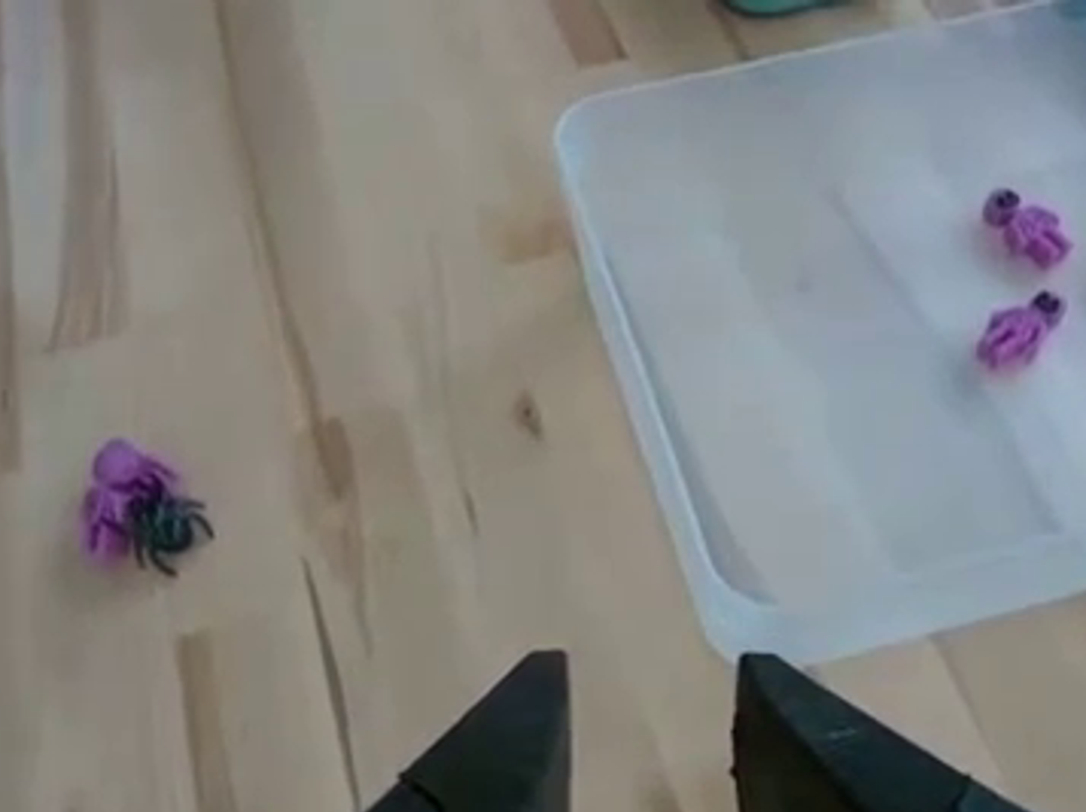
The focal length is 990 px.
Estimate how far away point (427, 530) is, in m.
0.319
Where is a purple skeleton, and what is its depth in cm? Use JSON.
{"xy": [1020, 329], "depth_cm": 33.0}
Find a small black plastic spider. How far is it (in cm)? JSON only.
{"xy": [168, 518], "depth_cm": 31.4}
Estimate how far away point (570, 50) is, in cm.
42.3
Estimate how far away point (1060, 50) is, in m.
0.338
